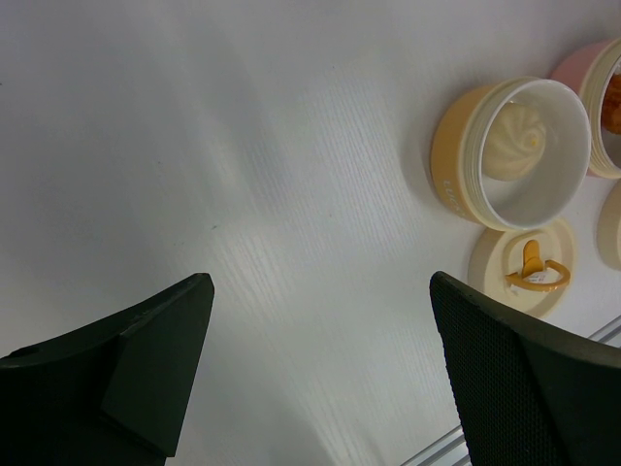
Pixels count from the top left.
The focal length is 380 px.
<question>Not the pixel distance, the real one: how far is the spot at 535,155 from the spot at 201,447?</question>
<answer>around 343 mm</answer>
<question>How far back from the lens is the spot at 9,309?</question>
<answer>around 230 mm</answer>
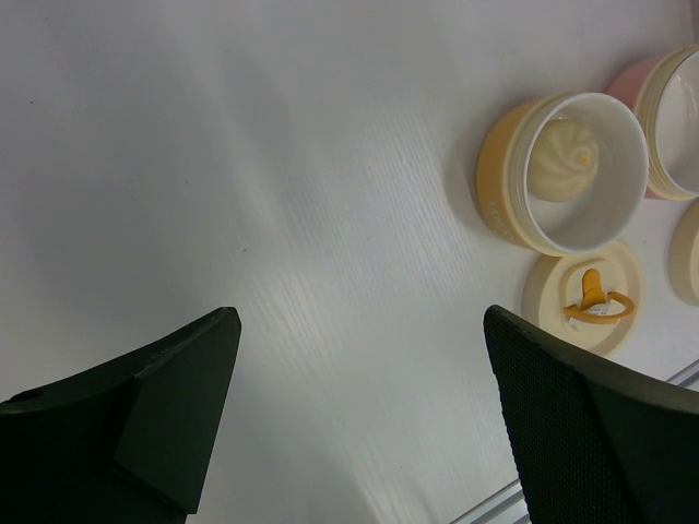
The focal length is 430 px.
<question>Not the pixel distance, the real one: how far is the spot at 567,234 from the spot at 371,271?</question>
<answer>around 154 mm</answer>
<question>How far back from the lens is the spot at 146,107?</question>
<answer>around 248 mm</answer>
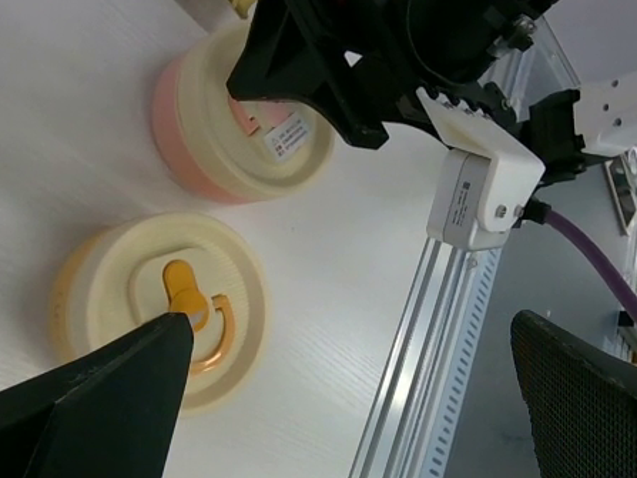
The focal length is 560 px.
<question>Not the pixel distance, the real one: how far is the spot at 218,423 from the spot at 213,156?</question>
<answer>around 186 mm</answer>
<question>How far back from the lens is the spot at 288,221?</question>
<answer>around 454 mm</answer>
